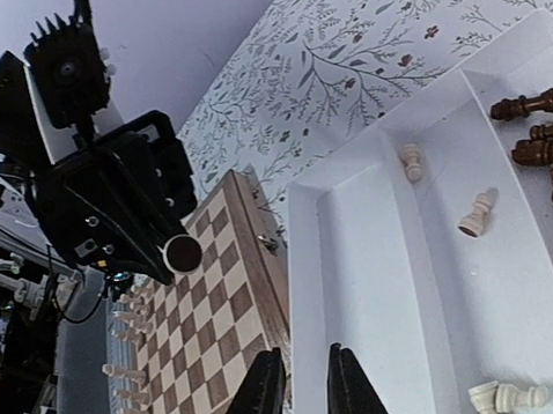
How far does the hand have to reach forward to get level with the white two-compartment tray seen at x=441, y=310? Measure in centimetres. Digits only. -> 10.4
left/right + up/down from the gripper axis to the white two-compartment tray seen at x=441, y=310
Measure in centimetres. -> right 9.0, down 9.5
